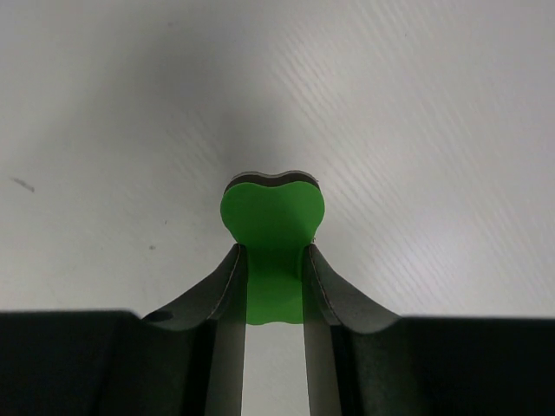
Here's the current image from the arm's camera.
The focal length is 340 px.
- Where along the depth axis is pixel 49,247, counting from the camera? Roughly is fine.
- 0.20 m.
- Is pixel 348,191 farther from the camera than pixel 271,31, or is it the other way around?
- Pixel 348,191.
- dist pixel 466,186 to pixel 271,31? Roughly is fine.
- 0.14 m.
